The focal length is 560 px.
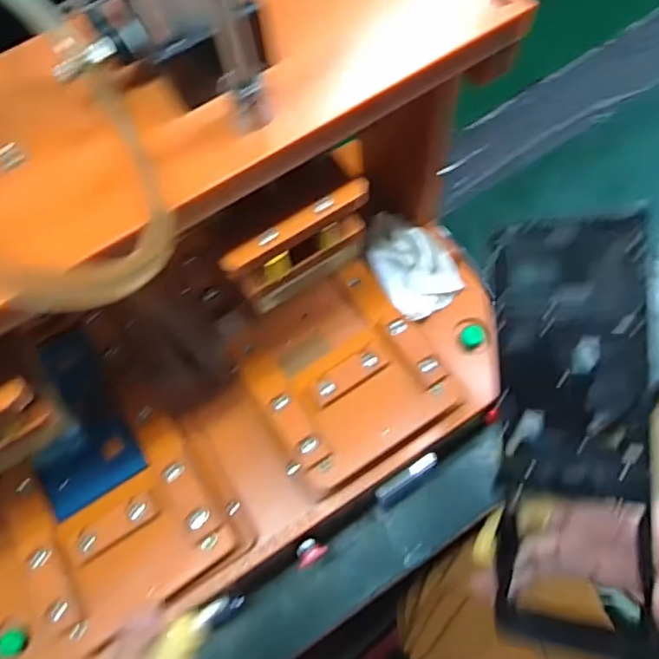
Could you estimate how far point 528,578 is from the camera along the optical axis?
369 millimetres

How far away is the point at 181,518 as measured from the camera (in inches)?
14.18

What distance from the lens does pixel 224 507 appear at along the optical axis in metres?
0.386

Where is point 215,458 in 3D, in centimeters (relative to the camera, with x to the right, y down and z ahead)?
(-8.2, 9.3, 40.6)

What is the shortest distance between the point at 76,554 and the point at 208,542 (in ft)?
0.271

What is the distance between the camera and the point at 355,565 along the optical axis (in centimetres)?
49.6

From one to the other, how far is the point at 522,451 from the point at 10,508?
13.20 inches

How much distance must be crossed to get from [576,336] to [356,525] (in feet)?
0.991

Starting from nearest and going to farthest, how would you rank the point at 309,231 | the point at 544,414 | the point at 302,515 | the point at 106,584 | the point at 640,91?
the point at 309,231
the point at 544,414
the point at 106,584
the point at 302,515
the point at 640,91

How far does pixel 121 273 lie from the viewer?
6.34 inches

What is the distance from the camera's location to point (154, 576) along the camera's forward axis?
1.155 ft

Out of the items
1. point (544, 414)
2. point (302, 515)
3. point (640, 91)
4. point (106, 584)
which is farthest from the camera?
point (640, 91)

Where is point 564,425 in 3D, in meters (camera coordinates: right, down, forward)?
(0.123, 0.050, 0.296)

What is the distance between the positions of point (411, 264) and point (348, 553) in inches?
10.29

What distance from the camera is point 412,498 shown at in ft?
1.672

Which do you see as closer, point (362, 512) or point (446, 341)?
point (446, 341)

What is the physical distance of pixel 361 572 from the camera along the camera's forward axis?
0.494m

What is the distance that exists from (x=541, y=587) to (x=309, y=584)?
7.93 inches

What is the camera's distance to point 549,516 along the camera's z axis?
350mm

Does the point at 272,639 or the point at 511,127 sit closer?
the point at 272,639

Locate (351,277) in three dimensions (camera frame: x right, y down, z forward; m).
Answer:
(0.017, -0.039, 0.424)

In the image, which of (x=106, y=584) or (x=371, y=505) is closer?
(x=106, y=584)

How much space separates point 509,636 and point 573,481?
0.293 feet
